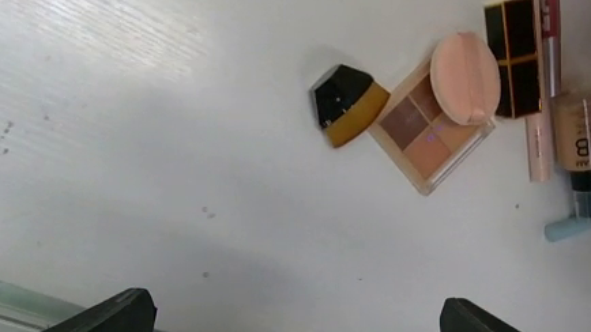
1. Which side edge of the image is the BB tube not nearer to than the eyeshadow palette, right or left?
left
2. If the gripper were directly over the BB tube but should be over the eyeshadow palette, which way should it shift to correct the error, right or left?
left
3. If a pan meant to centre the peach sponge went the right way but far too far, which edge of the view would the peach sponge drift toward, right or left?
left
